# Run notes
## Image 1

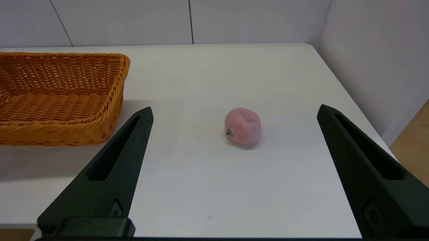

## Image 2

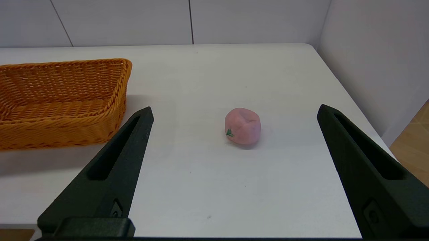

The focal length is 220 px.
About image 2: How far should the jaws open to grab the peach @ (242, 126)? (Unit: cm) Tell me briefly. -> A gripper closing on the peach @ (242, 126) needs an opening of about 6.0 cm.
